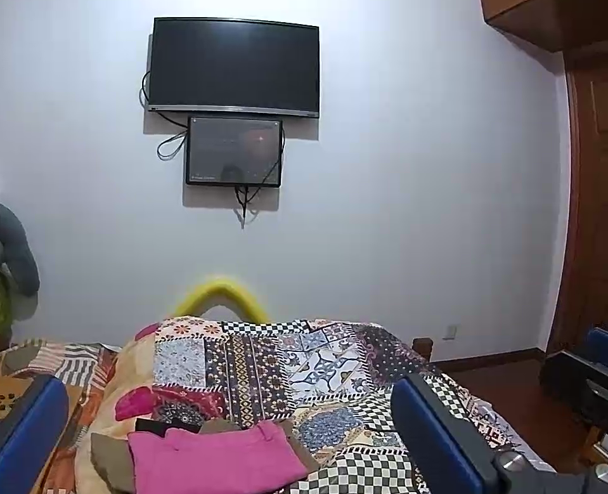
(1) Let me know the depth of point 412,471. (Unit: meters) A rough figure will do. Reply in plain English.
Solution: In camera coordinates, point 412,471 has a depth of 0.53 m.
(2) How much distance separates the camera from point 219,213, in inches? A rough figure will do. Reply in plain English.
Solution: Relative to the camera, point 219,213 sits at a depth of 65 in.
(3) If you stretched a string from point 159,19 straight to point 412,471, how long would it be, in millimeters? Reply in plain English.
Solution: Going straight from point 159,19 to point 412,471 covers 1768 mm.
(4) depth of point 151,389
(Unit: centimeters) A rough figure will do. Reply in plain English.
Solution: The estimated depth of point 151,389 from the camera is 73 cm.
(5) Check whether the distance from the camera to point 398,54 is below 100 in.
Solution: yes
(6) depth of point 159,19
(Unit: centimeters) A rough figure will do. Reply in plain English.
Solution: From where the picture was taken, point 159,19 is about 139 cm away.
